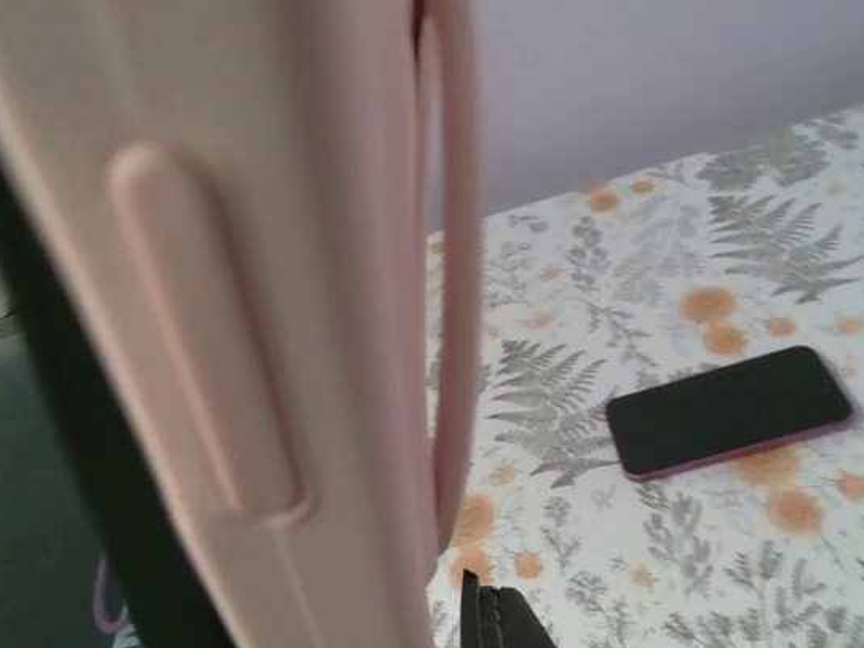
Question: If you measured from the camera, would the black phone located at <760, 404> or the flowered table cover be closer?
Answer: flowered table cover

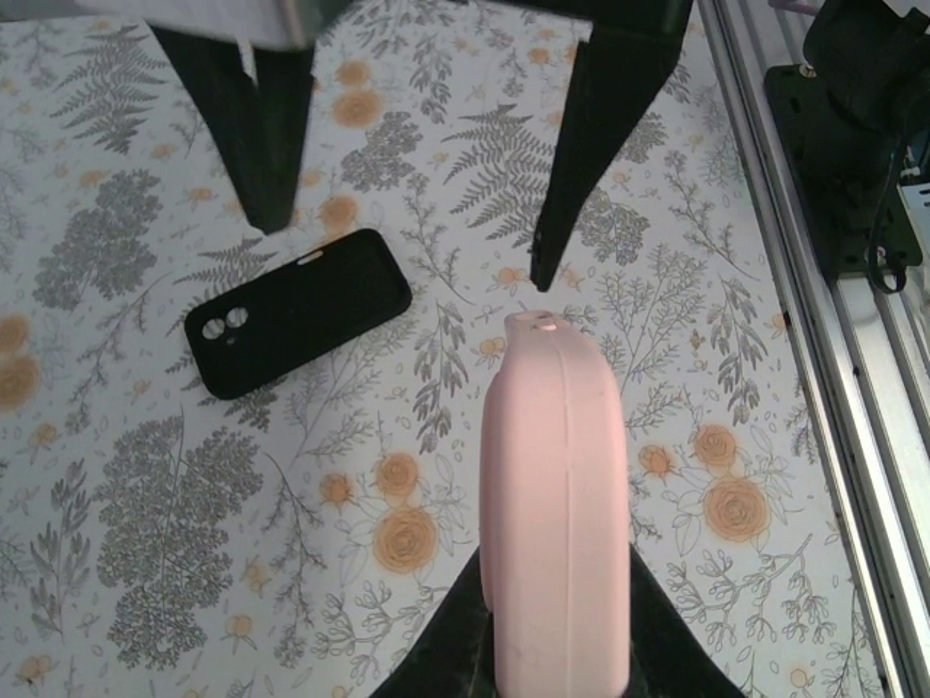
Question: If you measured from the camera, would the pink phone case or the black phone located at <259, 330> be closer?
Answer: pink phone case

